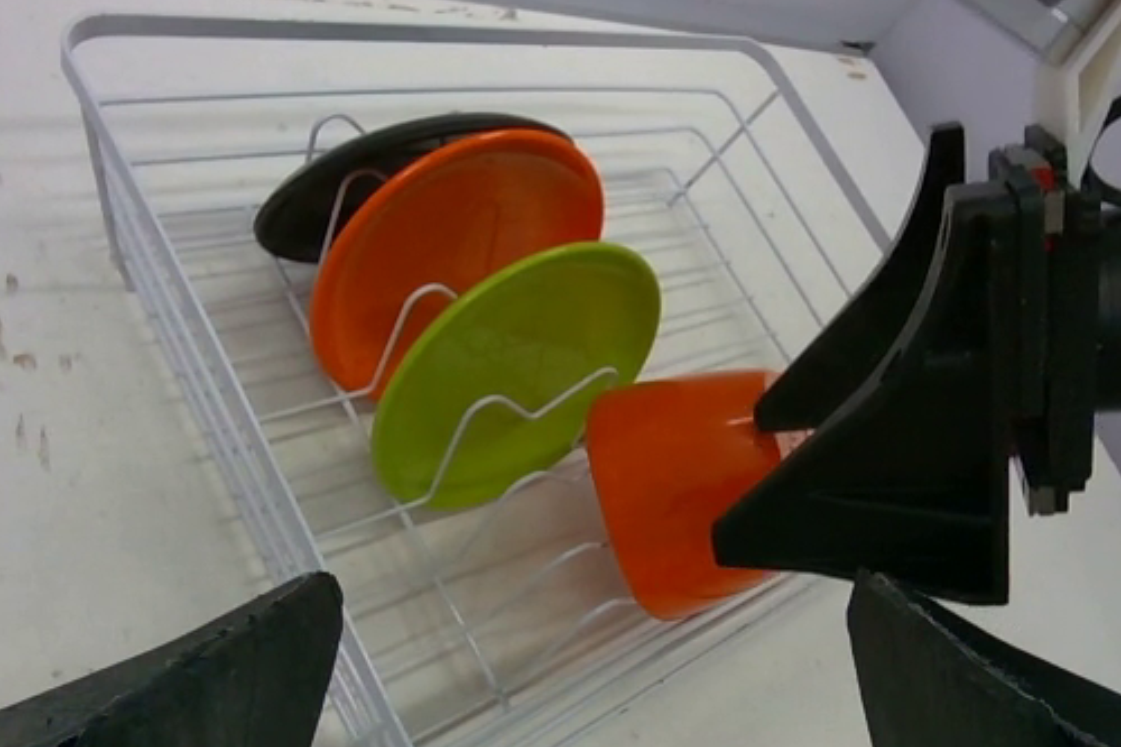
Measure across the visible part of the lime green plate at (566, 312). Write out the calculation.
True span ≈ 14.3 cm
Edges: (392, 494), (633, 252)
Span in the image = √((633 − 392)² + (494 − 252)²) = 342 px
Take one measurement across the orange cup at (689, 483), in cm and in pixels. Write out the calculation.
True span ≈ 9.7 cm
Edges: (676, 380), (705, 607)
Span in the image = √((705 − 676)² + (607 − 380)²) = 229 px
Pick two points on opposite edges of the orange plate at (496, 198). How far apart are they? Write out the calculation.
True span ≈ 13.2 cm
Edges: (312, 325), (579, 152)
Span in the image = √((579 − 312)² + (325 − 152)²) = 318 px
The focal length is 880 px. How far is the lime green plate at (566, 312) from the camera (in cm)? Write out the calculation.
Distance = focal length × true span / span in the image = 880 × 14.3 / 342 = 36.8 cm
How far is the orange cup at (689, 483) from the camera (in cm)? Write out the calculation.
Distance = focal length × true span / span in the image = 880 × 9.7 / 229 = 37.3 cm
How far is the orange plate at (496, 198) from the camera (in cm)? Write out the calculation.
Distance = focal length × true span / span in the image = 880 × 13.2 / 318 = 36.5 cm
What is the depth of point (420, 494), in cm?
38.4
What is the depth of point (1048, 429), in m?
0.22
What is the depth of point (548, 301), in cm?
34.7
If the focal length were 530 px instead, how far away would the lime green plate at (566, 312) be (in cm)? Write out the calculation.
Distance = focal length × true span / span in the image = 530 × 14.3 / 342 = 22.2 cm
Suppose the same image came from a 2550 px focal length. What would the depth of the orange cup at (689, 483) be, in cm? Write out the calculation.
Distance = focal length × true span / span in the image = 2550 × 9.7 / 229 = 108.0 cm
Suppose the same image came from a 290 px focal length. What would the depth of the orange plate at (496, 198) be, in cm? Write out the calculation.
Distance = focal length × true span / span in the image = 290 × 13.2 / 318 = 12.0 cm
